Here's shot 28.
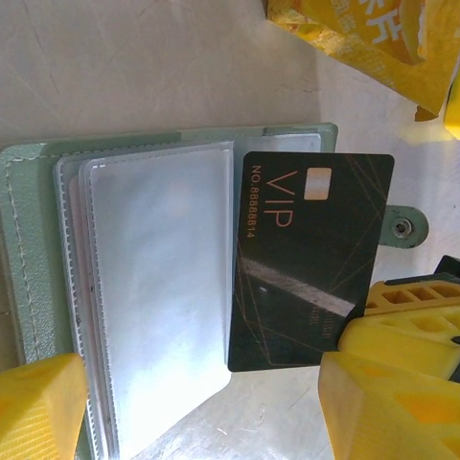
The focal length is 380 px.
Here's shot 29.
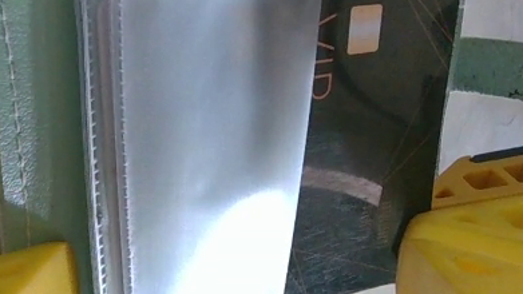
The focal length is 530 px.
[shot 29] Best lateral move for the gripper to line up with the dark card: right.
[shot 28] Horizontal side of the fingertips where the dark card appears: right
